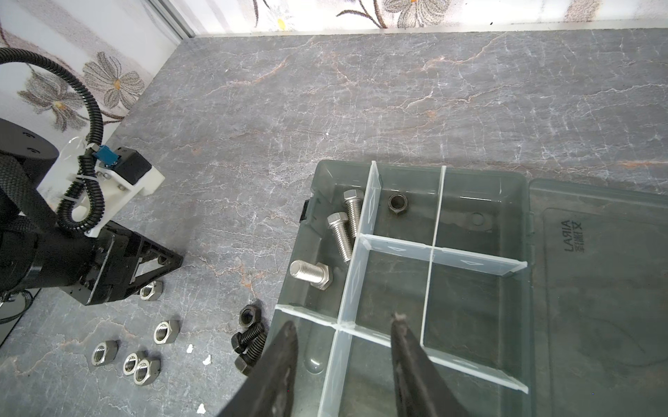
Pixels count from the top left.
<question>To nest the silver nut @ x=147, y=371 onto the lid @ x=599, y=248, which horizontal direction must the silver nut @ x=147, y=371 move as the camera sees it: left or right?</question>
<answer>Right</answer>
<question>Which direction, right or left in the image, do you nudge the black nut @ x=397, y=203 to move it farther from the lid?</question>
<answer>Left</answer>
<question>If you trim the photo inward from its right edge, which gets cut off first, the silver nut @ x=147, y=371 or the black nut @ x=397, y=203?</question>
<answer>The black nut</answer>
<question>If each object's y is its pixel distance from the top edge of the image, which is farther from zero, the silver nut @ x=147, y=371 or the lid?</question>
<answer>The silver nut</answer>
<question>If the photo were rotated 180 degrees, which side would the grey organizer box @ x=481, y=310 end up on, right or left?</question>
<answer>Left</answer>
